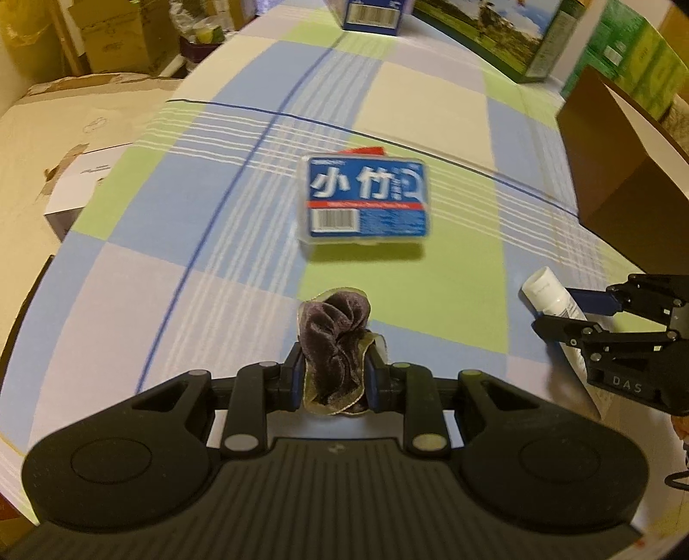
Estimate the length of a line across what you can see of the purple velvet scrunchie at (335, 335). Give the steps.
Real size ≈ 6.0 cm
Opposite edges: (335, 288), (341, 413)
Size in the image = sqrt((341 - 335)^2 + (413 - 288)^2) = 125 px
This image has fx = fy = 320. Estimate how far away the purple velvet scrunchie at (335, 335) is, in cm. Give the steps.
Distance = focal length * real size / size in the image = 320 * 6.0 / 125 = 15.4 cm
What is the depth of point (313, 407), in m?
0.139
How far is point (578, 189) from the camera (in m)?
0.292
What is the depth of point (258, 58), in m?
0.321
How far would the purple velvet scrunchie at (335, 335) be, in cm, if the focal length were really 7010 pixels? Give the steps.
Distance = focal length * real size / size in the image = 7010 * 6.0 / 125 = 336.5 cm
